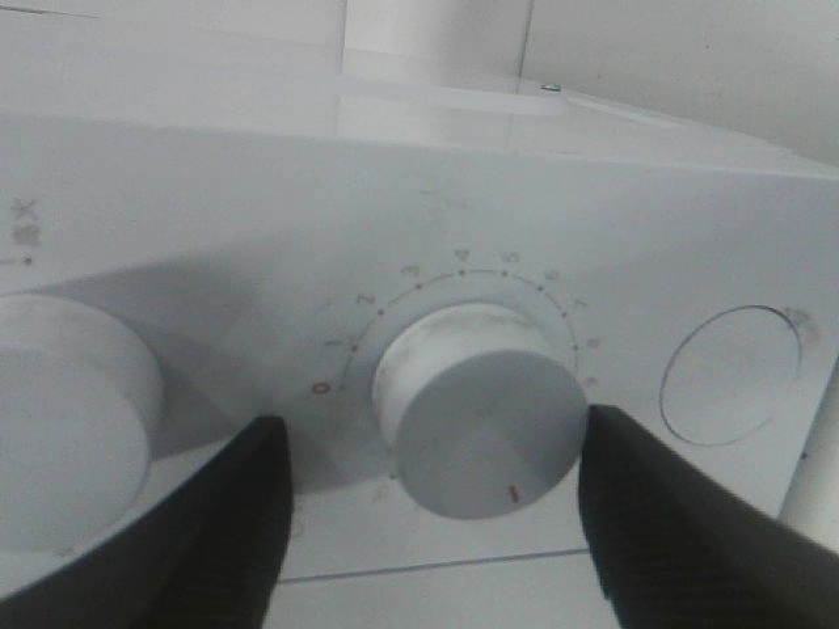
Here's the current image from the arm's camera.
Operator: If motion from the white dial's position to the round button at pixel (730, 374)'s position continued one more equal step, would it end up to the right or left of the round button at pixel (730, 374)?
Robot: right
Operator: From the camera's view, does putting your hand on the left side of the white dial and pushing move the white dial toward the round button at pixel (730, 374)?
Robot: yes
